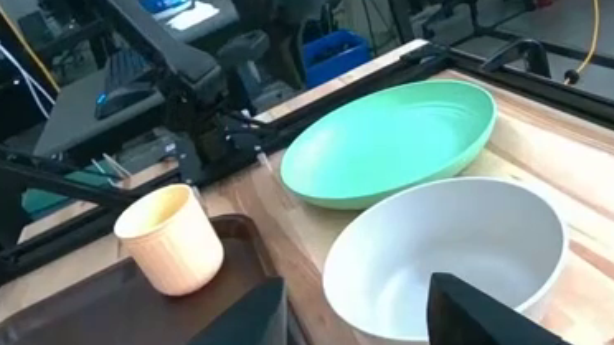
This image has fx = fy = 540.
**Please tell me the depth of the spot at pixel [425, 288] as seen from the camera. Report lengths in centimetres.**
about 43.5 centimetres

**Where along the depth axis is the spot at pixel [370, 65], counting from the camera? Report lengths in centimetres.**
about 96.5 centimetres

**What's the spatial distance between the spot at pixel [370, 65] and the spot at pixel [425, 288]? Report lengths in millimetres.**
about 602 millimetres

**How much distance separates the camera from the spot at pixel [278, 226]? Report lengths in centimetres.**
about 60.7 centimetres

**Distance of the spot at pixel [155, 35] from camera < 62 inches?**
yep

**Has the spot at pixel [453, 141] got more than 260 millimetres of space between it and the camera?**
yep

